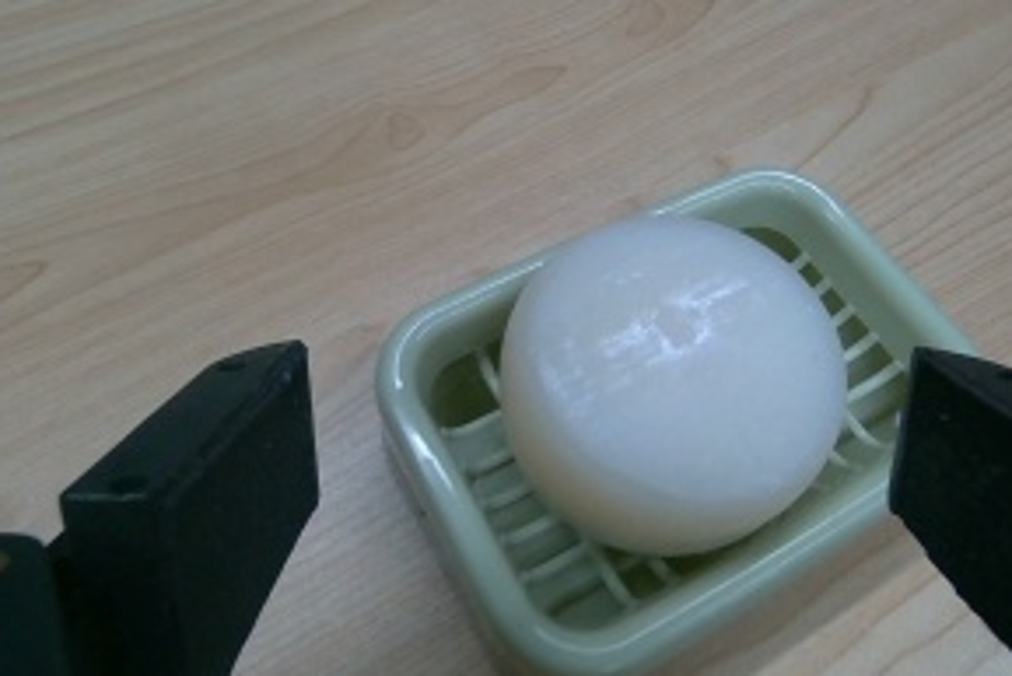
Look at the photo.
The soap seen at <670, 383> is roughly 0.064 m across.
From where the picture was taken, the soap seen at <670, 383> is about 0.135 m away.
